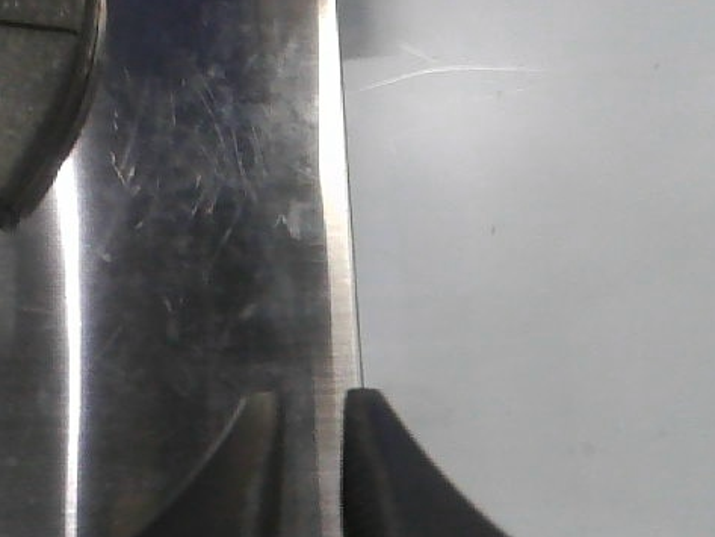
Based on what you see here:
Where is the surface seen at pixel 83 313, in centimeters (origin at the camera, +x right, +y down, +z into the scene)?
(-8.4, 1.4, 22.6)

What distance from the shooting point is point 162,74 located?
232mm

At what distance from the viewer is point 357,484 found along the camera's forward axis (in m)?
0.094

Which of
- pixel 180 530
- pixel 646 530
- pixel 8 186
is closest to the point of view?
pixel 180 530

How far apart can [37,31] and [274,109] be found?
0.075 metres

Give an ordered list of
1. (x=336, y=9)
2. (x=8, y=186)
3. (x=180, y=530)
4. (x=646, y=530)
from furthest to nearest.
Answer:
(x=646, y=530)
(x=336, y=9)
(x=8, y=186)
(x=180, y=530)

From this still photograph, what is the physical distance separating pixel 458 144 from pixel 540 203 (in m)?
0.124

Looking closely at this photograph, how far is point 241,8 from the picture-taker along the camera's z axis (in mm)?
234

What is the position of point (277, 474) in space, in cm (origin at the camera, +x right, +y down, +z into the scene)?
(-1.1, 2.8, 10.0)

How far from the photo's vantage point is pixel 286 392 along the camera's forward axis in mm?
225

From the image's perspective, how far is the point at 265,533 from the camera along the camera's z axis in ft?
0.262

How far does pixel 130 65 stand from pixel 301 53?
0.177ft

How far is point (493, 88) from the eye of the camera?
0.924 m

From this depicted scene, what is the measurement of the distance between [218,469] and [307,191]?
0.151 m

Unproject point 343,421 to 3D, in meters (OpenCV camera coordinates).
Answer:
(-0.002, 0.022, 0.109)

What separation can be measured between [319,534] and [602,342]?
0.801 metres

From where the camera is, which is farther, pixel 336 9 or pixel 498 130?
pixel 498 130

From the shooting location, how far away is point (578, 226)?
3.101 ft

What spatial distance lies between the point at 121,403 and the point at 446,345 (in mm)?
674

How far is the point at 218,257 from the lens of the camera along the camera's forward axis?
0.748ft

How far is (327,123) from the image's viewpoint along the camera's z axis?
0.230 meters

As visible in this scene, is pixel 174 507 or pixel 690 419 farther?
pixel 690 419

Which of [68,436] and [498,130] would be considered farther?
[498,130]
